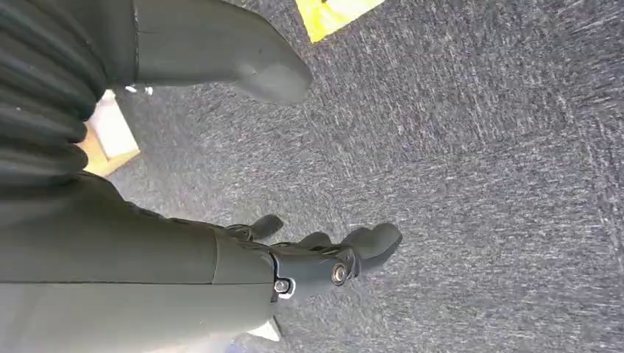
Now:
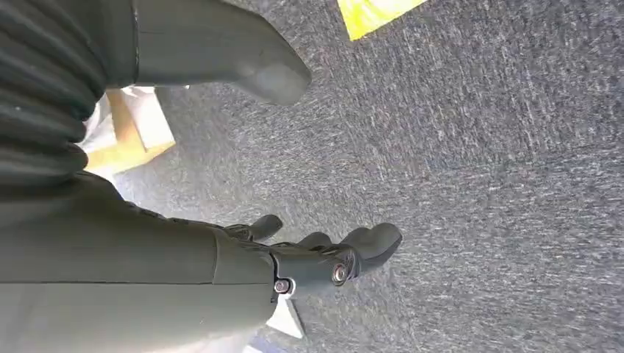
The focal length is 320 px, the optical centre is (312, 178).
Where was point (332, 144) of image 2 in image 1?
[298, 144]
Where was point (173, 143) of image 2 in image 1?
[137, 151]
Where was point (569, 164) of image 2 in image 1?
[514, 151]
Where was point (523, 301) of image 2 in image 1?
[483, 281]
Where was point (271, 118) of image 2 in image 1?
[237, 121]
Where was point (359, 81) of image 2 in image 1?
[322, 81]
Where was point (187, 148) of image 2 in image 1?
[152, 155]
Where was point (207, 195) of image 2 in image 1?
[175, 203]
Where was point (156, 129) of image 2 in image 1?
[118, 138]
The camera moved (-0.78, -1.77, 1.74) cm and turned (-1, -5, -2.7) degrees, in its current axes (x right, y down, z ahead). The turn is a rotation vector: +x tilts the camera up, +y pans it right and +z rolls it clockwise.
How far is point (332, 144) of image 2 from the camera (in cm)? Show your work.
In image 1: (298, 144)
Lens distortion: small
Without the rotation = (298, 144) rotated by (1, 5, 2.7) degrees = (328, 138)
Parallax in y = 138 - 144 = -6 px, too small to triangulate
Depth by eye ≈ 85.9 cm
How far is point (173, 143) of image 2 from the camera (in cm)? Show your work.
In image 1: (137, 151)
Lens distortion: small
Without the rotation = (137, 151) rotated by (1, 5, 2.7) degrees = (173, 139)
Parallax in y = 139 - 143 = -4 px, too small to triangulate
Depth by eye ≈ 153.1 cm
